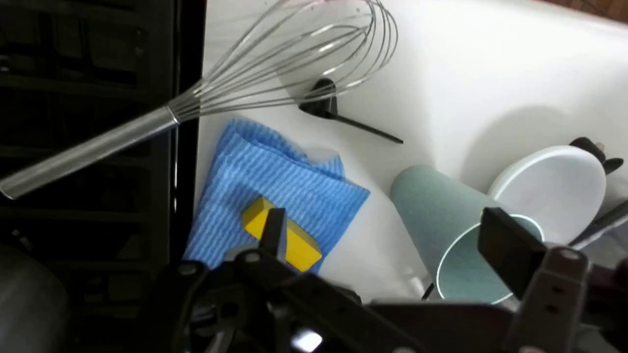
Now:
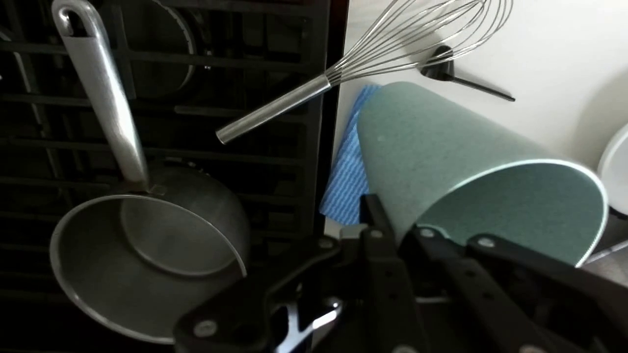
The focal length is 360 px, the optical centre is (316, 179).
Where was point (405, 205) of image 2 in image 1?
moved
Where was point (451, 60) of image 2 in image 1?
[333, 96]
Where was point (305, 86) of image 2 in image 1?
[141, 121]
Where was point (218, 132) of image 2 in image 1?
[3, 183]
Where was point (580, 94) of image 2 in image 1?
[463, 139]
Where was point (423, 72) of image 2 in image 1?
[302, 108]
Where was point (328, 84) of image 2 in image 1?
[175, 120]
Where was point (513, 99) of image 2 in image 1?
[401, 141]
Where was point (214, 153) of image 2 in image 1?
[13, 209]
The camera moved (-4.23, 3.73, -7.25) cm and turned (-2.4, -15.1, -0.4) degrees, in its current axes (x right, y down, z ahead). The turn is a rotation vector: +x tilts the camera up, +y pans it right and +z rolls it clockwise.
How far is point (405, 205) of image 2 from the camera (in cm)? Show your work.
Same point in image 1: it moved, so can't triangulate
Estimated depth: about 14.3 cm
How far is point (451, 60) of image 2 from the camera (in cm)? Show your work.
Same point in image 1: (333, 96)
Lens distortion: small
Without the rotation = (333, 96) rotated by (2.4, 15.1, 0.4) degrees = (433, 76)
Shift in x = 433 - 451 = -18 px
Pixels from centre = 433 - 316 = 117 px
Depth = (focal length * move right - pixels from centre * move ahead) / shift = (360 * (-4.23) - 117 * (-7.25)) / (-18) = (-1522.8 - (-848.25)) / (-18) = -674.55 / (-18) = 37.5 cm
